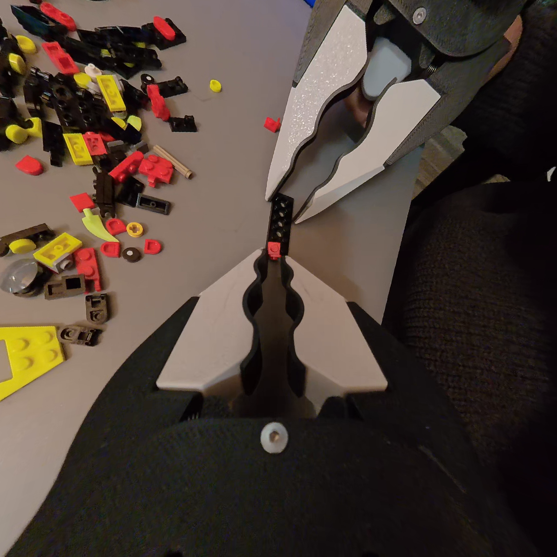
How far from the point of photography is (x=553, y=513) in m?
0.11

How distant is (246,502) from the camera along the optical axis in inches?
1.64

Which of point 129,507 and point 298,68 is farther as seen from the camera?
point 298,68

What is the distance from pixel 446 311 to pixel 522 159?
0.24m

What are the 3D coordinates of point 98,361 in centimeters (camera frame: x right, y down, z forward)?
(-8.4, 3.9, 10.9)

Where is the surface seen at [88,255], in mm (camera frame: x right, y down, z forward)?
(-91, -11, 113)

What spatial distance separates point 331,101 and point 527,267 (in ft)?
0.54

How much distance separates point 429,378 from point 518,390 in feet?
0.36

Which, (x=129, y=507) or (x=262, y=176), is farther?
(x=262, y=176)

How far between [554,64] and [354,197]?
186 millimetres

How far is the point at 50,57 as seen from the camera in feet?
0.42

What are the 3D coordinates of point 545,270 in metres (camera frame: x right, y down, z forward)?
(0.169, -0.005, 0.148)

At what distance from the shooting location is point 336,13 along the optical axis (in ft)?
0.38

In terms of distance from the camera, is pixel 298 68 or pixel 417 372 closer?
pixel 417 372

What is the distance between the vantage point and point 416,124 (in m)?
0.13

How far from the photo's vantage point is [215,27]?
0.609 ft

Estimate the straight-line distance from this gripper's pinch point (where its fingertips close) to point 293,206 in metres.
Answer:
0.05

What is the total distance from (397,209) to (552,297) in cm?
12.8

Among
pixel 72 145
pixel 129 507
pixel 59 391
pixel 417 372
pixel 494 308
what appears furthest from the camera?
pixel 494 308

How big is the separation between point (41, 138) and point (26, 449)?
0.14 meters

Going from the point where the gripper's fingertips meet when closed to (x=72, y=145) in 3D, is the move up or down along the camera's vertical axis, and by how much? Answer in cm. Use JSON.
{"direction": "up", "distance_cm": 5.5}

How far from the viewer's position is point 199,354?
7.3 cm

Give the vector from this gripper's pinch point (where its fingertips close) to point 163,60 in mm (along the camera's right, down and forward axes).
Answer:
(-79, -135, 7)

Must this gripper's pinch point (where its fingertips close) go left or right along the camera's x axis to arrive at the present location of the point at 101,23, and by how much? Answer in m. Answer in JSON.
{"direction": "left", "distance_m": 0.112}

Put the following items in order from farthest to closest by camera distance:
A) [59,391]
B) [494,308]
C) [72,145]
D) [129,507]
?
[494,308] → [72,145] → [59,391] → [129,507]

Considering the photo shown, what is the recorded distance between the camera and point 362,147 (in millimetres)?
136

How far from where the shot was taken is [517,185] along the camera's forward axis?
216 mm
